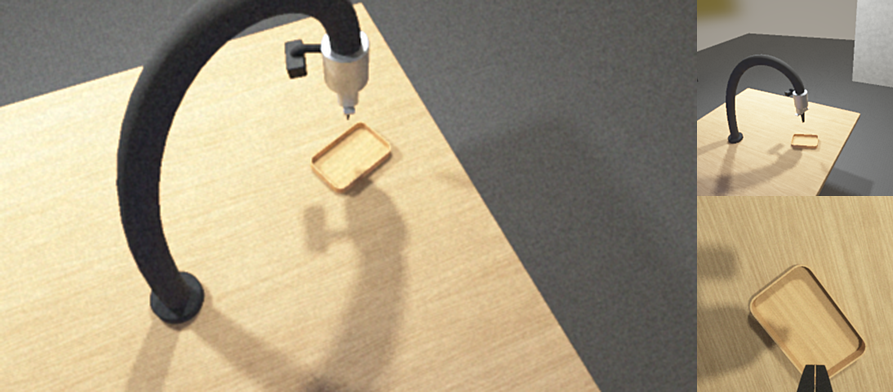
Distance of the tray located at x=808, y=322 from the lens? No need to be exact.
Answer: It's 11 inches away.
The spot at pixel x=751, y=255 closer than 20 inches to the lens? (yes/no)
Answer: Yes
please estimate depth for the spot at pixel x=751, y=330
No need to be exact.
Answer: Approximately 12 inches.
